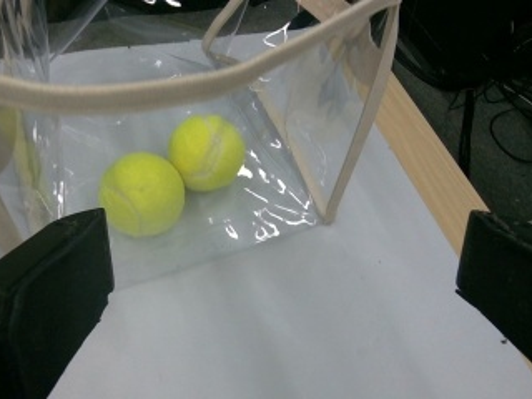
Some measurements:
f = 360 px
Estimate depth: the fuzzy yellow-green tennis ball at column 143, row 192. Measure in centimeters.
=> 26.4
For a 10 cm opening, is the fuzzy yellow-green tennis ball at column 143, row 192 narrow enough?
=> Yep.
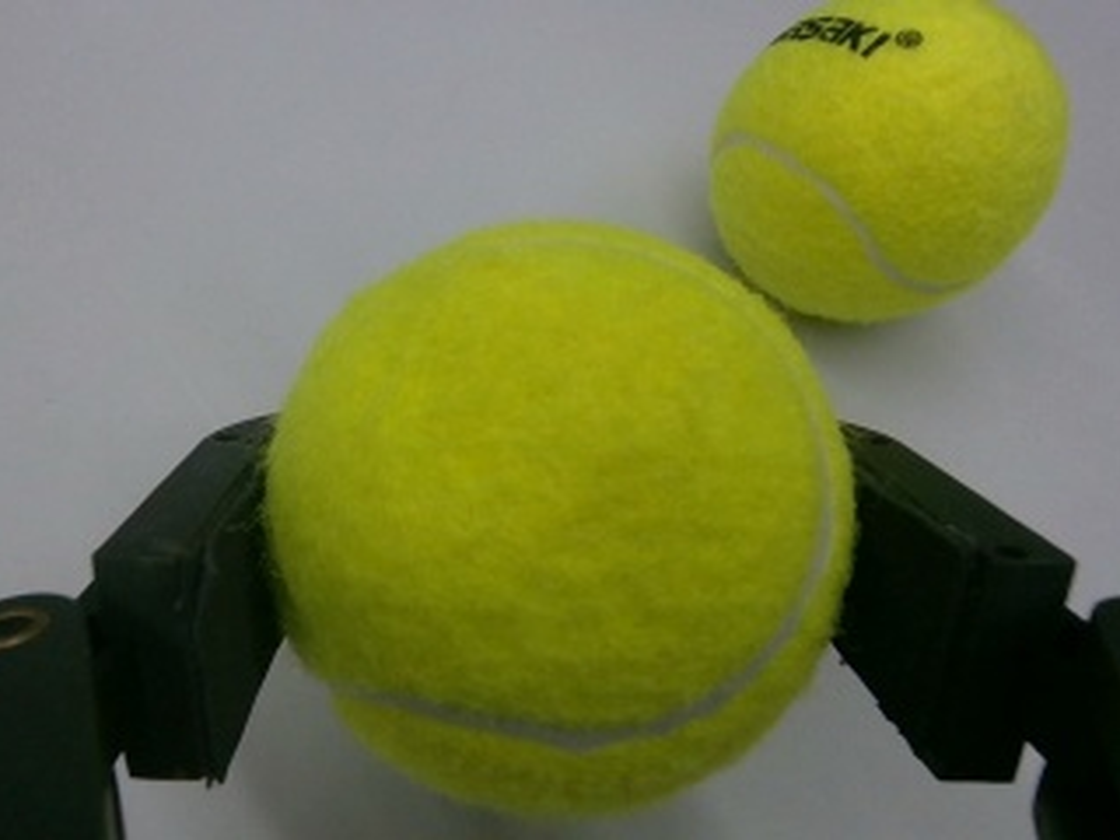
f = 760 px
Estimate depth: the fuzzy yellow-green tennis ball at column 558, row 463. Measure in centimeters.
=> 6.8
